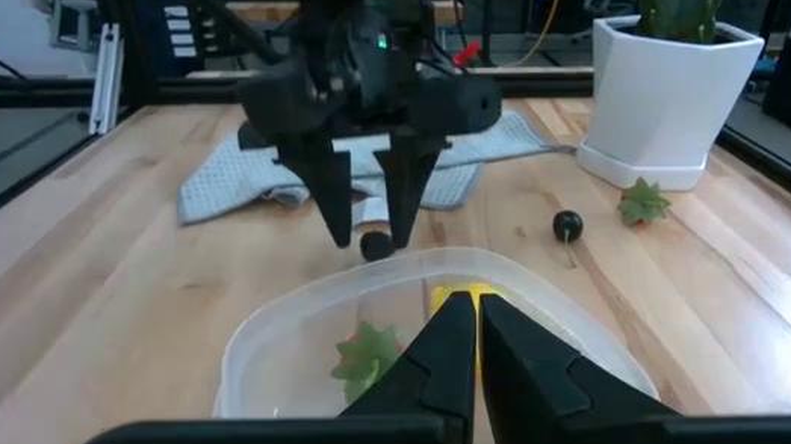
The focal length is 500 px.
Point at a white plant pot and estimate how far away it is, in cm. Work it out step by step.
Location: (670, 85)
Edges: (660, 183), (677, 42)
Apparent size = √((677 - 660)² + (183 - 42)²) = 142 px
True size ≈ 12.8 cm
Depth = focal length · true size / apparent size = 500 · 12.8 / 142 = 45.1 cm
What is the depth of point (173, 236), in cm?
39.4
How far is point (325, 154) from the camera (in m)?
0.333
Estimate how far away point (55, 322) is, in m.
0.306
